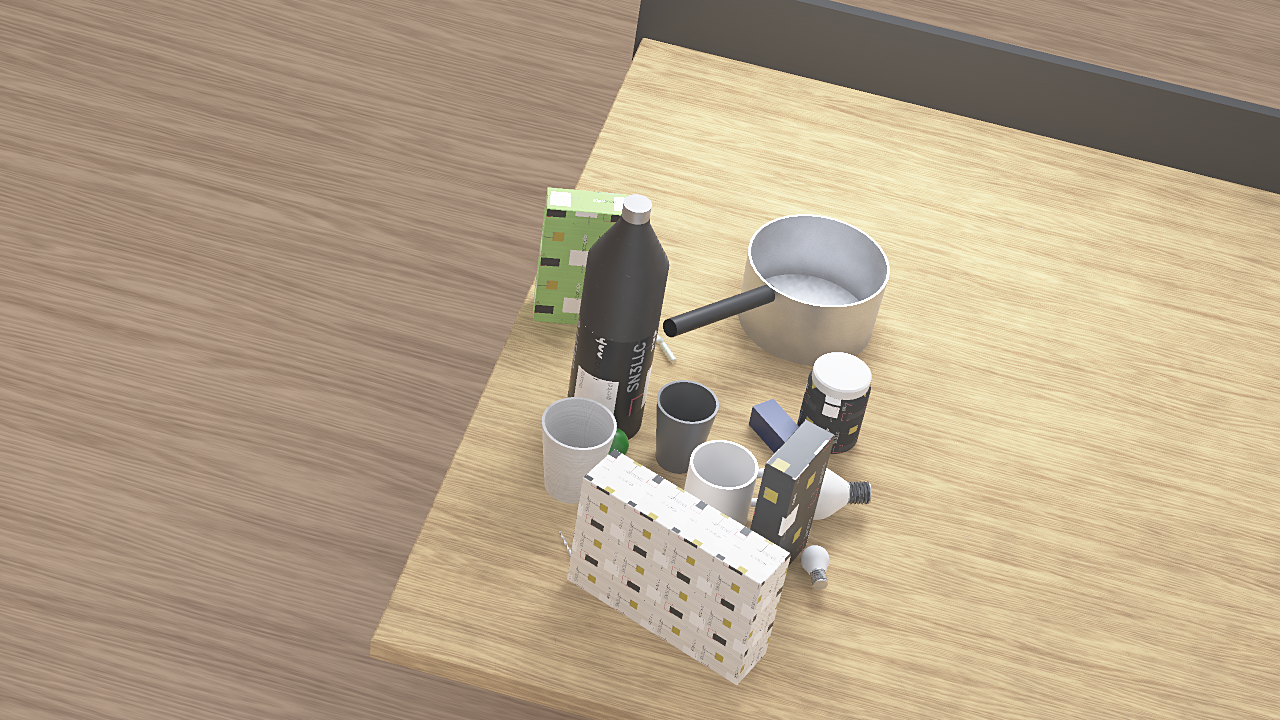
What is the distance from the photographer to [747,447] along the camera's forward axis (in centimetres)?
245.2

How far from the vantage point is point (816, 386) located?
7.904ft

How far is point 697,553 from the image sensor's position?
2.124 m

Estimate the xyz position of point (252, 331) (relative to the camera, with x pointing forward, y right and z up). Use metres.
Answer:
(3.774, -0.676, 0.050)

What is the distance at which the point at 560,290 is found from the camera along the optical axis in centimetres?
253.2

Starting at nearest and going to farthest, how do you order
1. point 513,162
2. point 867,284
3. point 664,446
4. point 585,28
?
point 664,446
point 867,284
point 513,162
point 585,28

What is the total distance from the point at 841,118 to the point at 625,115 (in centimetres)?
30.0

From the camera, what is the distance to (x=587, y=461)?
90.49 inches

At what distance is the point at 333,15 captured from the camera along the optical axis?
4.511 m

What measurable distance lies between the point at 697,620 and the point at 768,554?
0.113 m

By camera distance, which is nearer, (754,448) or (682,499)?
(682,499)

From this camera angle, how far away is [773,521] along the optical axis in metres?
2.232

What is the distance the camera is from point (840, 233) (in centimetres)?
263.4

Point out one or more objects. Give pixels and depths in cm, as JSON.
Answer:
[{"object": "bulb", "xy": [816, 565], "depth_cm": 229.8}, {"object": "box", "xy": [792, 488], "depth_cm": 219.0}]

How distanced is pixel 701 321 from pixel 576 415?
191 mm

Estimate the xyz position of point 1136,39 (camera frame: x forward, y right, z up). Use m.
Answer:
(4.837, 1.110, 0.716)

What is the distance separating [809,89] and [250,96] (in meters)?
1.633
